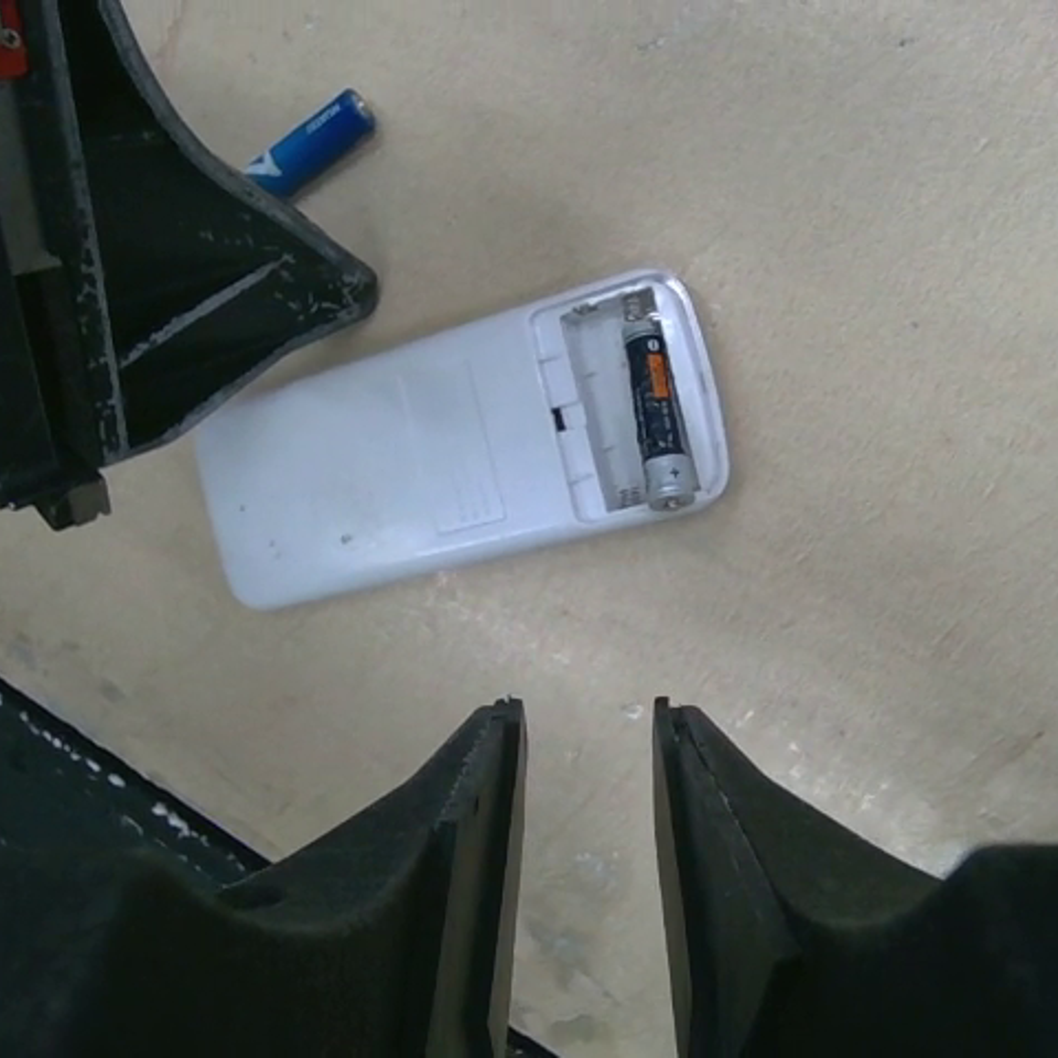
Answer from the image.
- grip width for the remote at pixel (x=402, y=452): 5 centimeters
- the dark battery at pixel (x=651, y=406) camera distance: 20 centimeters
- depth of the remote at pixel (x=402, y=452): 22 centimeters
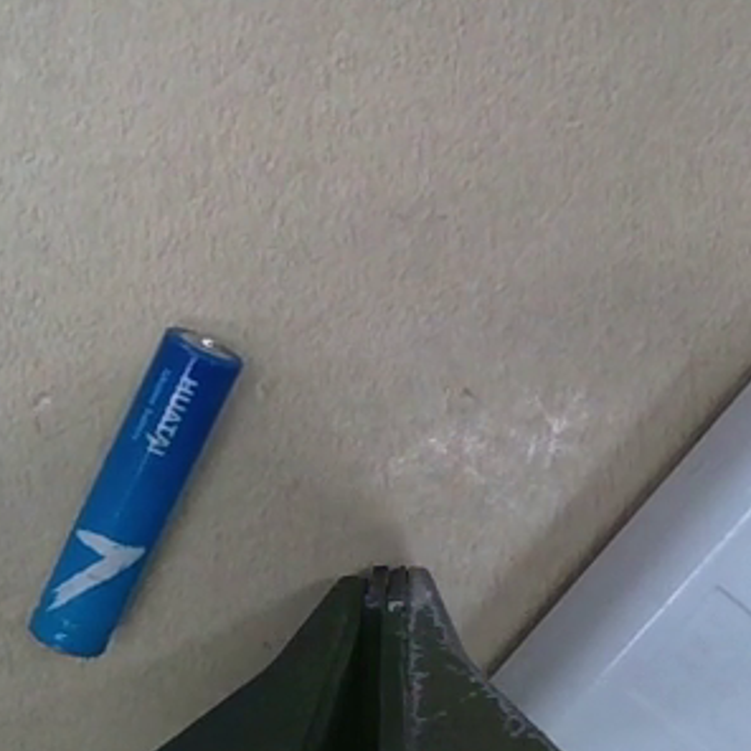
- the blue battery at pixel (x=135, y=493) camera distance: 13 centimeters
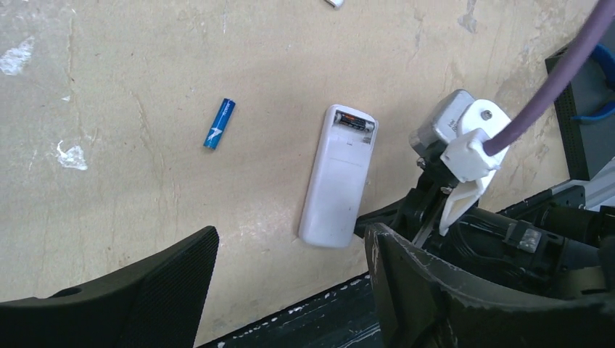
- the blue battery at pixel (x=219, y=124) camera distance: 25 centimeters
